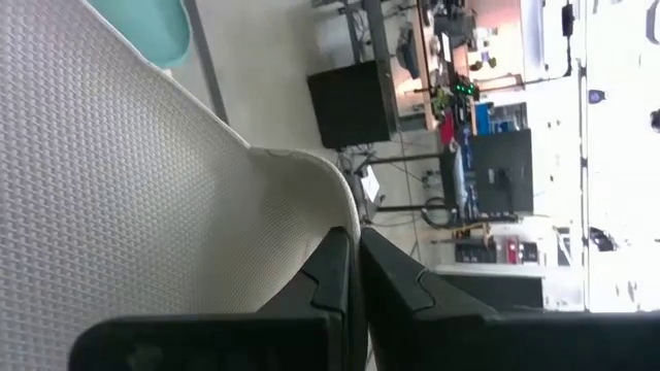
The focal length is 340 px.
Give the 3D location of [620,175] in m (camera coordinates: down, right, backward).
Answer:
(-0.080, 3.205, -3.654)

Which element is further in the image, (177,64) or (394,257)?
(177,64)

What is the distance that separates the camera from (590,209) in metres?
3.849

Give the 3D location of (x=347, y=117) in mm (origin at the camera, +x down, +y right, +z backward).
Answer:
(-504, 134, -2599)

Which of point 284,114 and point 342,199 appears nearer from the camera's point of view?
point 342,199

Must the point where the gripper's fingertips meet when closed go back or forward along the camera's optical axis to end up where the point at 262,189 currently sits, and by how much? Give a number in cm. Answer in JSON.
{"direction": "forward", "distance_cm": 2.8}

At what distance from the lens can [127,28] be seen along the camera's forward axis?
0.821ft

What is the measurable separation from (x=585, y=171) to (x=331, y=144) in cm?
312.1

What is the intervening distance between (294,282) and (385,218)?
136.46 inches

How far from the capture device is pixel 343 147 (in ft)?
8.966

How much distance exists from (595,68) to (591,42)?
0.273 meters

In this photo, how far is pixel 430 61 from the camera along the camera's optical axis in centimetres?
268.9

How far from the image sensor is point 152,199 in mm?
115

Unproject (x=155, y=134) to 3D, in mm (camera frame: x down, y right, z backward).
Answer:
(-17, -63, -120)

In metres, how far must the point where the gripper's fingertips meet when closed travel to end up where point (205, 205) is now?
0.061

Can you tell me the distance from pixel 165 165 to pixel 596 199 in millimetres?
4828

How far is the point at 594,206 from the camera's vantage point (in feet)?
12.561

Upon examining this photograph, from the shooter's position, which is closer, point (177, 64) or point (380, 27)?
point (177, 64)

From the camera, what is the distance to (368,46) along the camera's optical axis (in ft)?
9.333

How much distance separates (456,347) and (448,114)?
315.0 centimetres

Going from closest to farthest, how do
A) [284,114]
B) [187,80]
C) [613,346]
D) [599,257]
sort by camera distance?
[613,346] → [187,80] → [284,114] → [599,257]

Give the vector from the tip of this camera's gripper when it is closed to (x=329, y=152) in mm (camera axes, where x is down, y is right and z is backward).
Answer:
(-273, -12, -2648)

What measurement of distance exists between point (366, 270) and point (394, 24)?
304.2 centimetres

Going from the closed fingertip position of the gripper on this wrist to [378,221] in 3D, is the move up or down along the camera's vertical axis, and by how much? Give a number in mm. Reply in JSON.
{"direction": "down", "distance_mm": 360}

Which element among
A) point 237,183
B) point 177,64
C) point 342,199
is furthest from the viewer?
point 177,64

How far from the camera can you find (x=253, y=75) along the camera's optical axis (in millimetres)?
2010

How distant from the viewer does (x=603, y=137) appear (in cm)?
365.0
